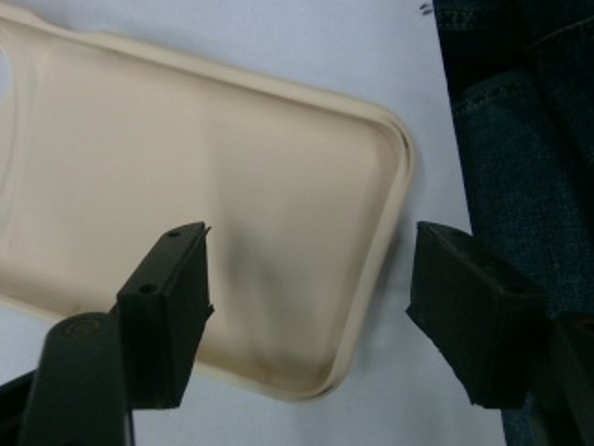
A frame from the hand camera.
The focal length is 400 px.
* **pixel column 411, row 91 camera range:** 11.0 cm
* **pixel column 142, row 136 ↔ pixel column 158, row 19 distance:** 3.4 cm
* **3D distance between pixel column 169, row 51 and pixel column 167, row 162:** 3.1 cm
